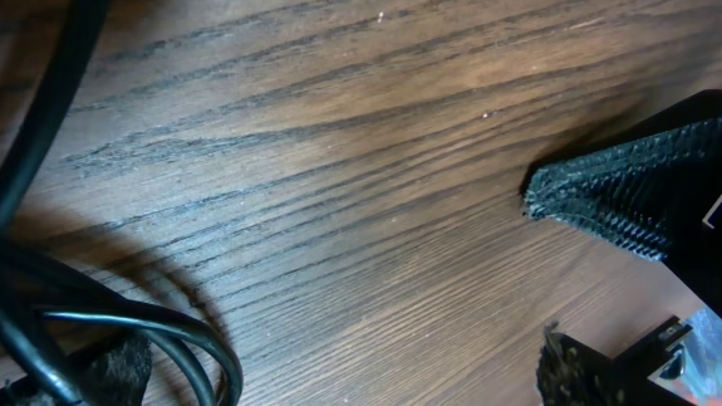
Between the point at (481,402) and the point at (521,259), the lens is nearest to the point at (521,259).
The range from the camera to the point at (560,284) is 0.221 meters.
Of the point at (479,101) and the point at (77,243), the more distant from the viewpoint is the point at (479,101).
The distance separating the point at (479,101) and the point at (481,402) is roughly 0.233 meters.
